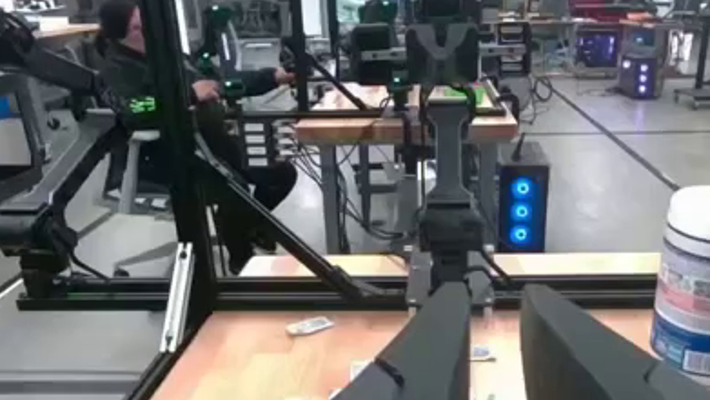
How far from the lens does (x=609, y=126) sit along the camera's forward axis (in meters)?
4.577

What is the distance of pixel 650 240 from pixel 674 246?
2.228 m

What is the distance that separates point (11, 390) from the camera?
6.850ft

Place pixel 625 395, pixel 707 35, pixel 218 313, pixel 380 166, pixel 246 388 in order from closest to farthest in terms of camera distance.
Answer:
pixel 625 395
pixel 246 388
pixel 218 313
pixel 380 166
pixel 707 35

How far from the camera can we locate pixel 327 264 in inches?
31.87

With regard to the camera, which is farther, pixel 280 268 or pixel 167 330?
pixel 280 268

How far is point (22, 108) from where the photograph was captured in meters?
3.886

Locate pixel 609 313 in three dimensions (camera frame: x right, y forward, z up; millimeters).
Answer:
(336, 740, -150)

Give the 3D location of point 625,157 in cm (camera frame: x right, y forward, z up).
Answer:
(178.3, 370.7, 28.3)

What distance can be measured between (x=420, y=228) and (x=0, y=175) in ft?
11.802

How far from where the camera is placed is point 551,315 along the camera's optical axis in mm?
86

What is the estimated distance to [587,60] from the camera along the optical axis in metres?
5.007

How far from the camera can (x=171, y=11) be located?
709 mm

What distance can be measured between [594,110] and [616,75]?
0.525m

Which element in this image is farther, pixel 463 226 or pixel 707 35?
pixel 707 35

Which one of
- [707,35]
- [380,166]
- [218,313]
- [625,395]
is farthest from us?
[707,35]

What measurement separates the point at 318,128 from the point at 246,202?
88.4 cm

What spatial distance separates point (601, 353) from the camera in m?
0.072

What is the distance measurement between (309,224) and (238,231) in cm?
180.3

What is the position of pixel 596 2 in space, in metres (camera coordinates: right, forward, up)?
(2.015, 4.755, 1.646)

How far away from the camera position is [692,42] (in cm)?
494.5

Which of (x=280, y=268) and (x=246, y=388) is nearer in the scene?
(x=246, y=388)

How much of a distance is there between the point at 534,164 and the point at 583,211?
711 mm
